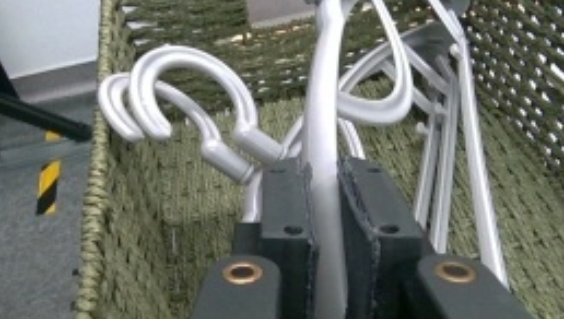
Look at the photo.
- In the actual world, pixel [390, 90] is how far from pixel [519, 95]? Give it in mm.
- Looks like 95 millimeters.
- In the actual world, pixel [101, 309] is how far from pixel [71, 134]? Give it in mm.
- Looks like 1209 millimeters.
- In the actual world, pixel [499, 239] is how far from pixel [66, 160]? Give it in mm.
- Looks like 1211 millimeters.
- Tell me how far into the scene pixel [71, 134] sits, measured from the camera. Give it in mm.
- Roughly 1246 millimeters.
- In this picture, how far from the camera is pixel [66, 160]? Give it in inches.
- 49.6 inches, roughly.
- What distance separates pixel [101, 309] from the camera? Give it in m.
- The depth is 0.151 meters.
